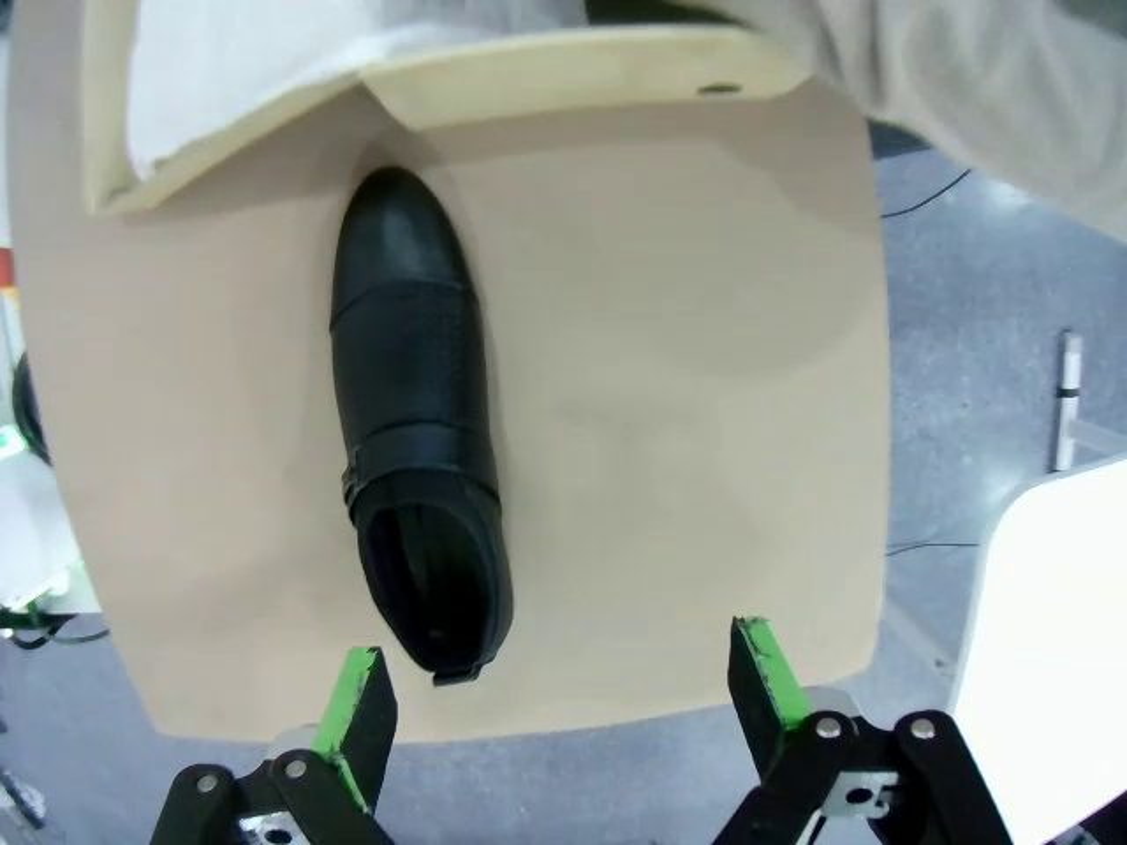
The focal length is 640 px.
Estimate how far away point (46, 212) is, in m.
0.326
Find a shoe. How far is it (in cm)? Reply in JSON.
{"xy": [419, 414], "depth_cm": 29.2}
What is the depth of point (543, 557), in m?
0.398
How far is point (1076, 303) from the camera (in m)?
1.268
